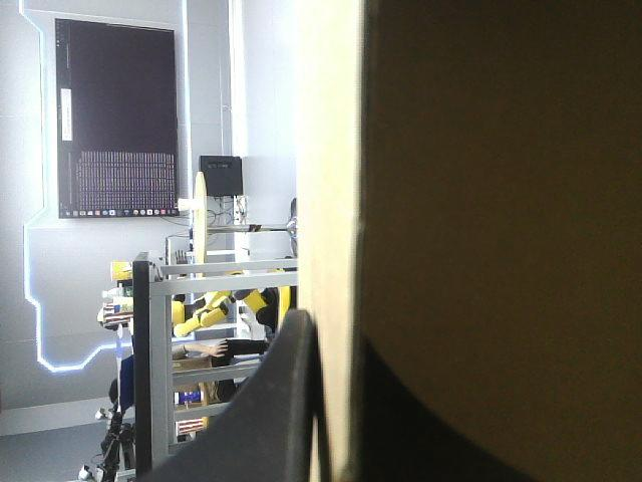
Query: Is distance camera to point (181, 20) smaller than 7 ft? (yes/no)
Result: no
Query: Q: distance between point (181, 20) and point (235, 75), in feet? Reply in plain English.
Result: About 2.0 ft, straight-line.
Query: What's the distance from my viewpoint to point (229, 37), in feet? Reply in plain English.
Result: Somewhere near 13.4 ft.
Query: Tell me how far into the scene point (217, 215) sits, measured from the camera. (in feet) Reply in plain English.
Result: Close to 12.5 ft.
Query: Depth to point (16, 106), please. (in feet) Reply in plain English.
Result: Point (16, 106) sits about 11.9 ft away.
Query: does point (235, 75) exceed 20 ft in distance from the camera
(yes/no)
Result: no
